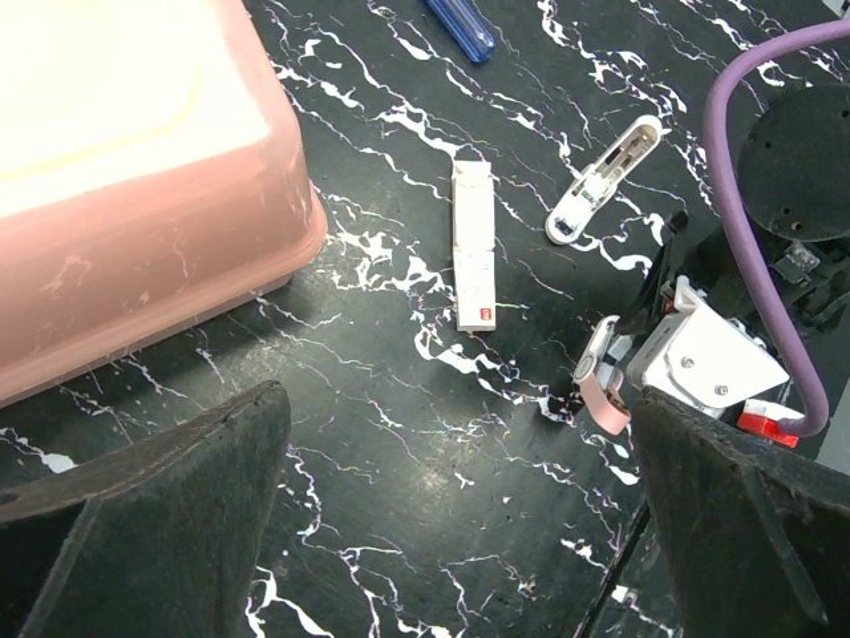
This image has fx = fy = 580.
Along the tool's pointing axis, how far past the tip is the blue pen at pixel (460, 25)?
37.7 centimetres
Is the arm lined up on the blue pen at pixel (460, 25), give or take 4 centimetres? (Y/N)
N
